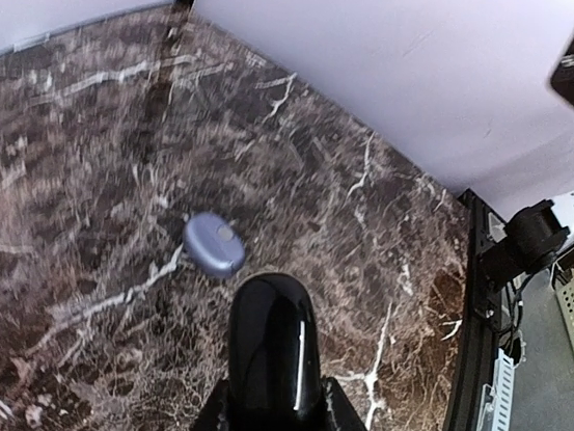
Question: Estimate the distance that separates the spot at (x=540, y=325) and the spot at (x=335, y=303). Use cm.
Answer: About 45.9 centimetres apart.

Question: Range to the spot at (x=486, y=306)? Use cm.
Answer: The spot at (x=486, y=306) sits about 45.2 centimetres away.

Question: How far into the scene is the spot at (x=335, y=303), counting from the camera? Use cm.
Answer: Depth: 35.3 centimetres.

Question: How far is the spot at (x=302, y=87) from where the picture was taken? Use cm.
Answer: Close to 58.9 centimetres.

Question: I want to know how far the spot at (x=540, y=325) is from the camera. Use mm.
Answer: Maybe 517 millimetres.

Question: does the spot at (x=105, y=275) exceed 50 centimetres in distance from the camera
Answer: no

